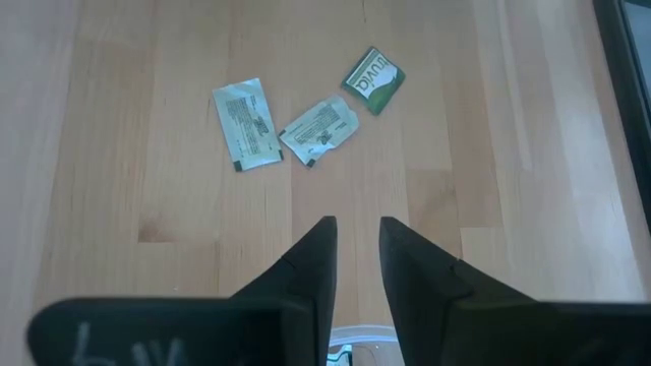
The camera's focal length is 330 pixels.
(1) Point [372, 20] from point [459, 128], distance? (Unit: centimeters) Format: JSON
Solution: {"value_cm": 12.3}
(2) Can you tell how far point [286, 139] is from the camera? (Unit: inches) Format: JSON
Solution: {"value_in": 9.4}
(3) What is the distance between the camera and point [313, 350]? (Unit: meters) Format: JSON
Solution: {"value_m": 0.060}
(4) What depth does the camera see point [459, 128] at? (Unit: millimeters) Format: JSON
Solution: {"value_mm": 294}
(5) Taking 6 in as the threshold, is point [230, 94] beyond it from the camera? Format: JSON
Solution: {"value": true}
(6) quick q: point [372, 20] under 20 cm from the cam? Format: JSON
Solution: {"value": false}
